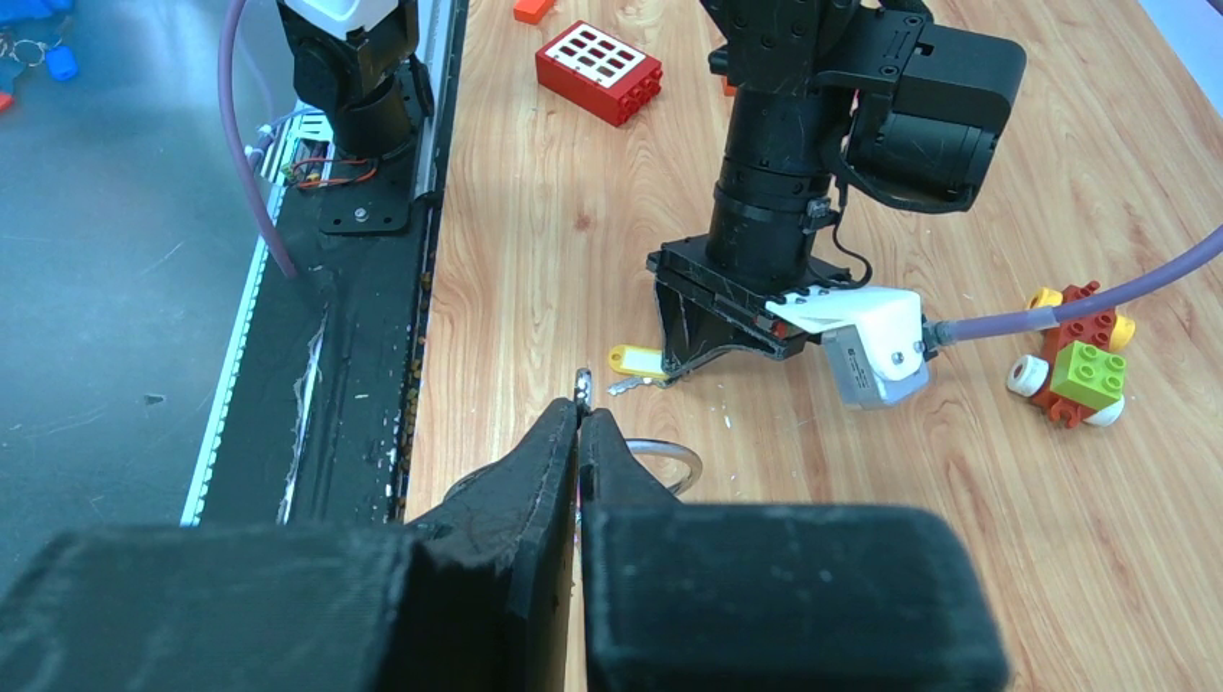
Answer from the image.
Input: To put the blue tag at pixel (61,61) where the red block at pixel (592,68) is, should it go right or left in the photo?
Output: right
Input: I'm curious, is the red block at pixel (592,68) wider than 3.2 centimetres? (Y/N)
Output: Y
